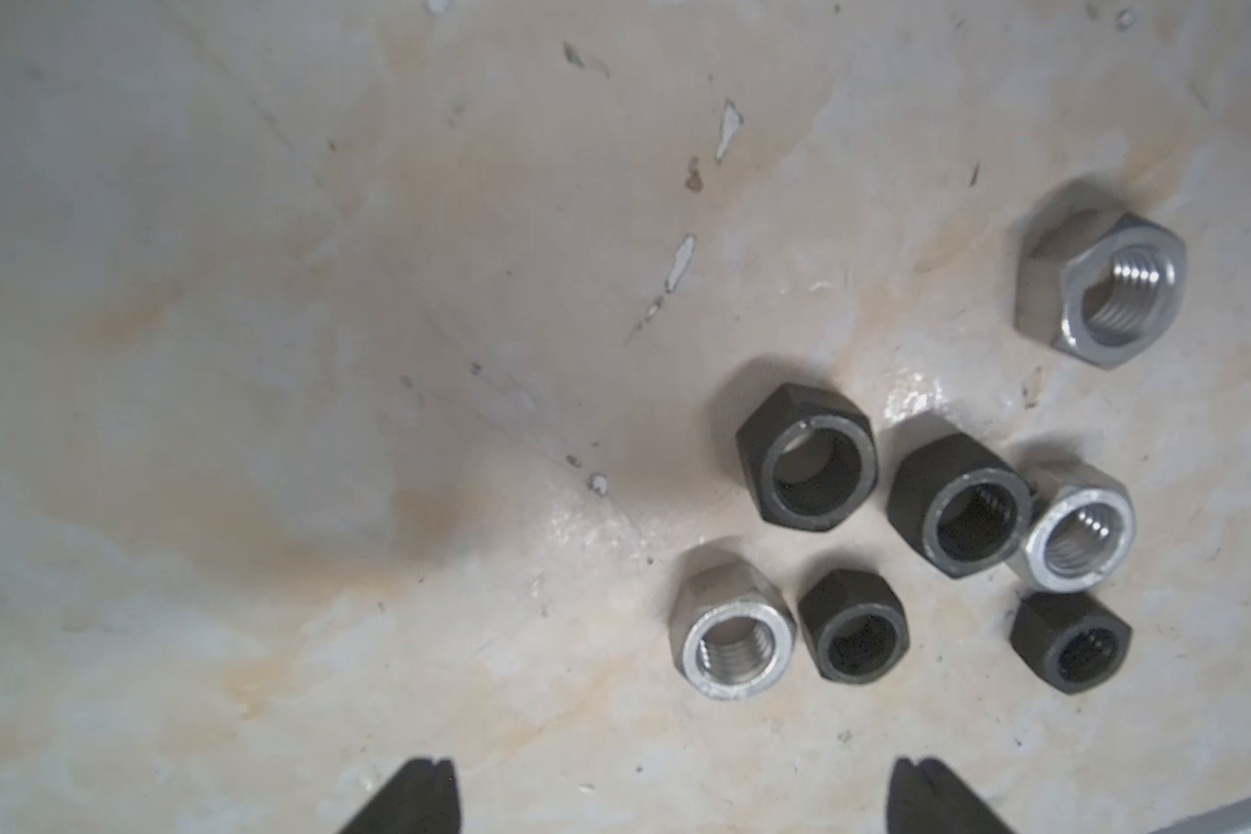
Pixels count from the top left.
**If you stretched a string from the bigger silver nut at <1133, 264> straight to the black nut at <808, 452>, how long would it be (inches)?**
roughly 2.6 in

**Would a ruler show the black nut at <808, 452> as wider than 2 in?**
Nope.

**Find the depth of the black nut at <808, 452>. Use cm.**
Estimated at 12.0 cm.

